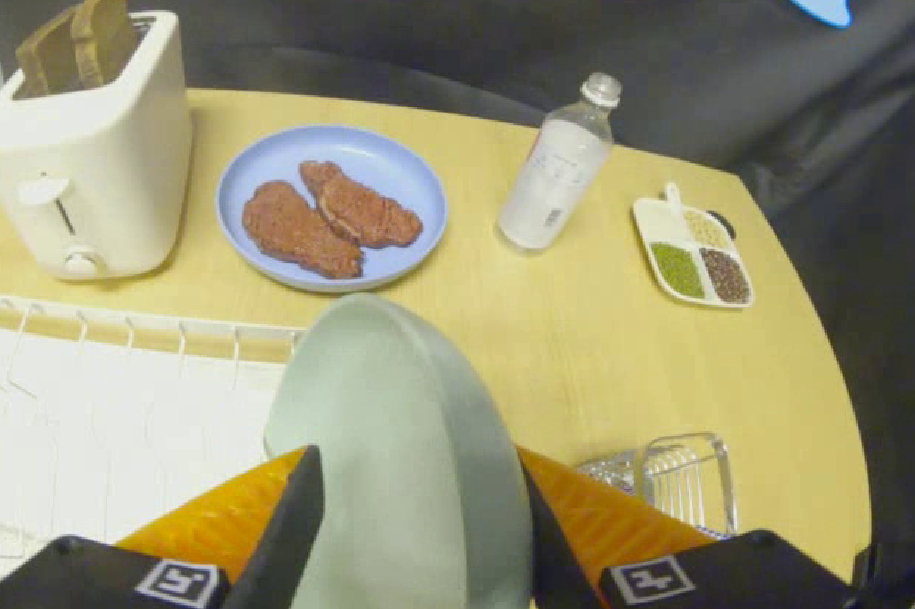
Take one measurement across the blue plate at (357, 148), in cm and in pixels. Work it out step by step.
Real size ≈ 21.5 cm
Edge pixels: (216, 209), (447, 209)
Apparent size = 447 - 216 = 231 px
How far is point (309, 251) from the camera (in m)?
0.392
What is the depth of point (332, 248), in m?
0.400
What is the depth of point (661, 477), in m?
0.344
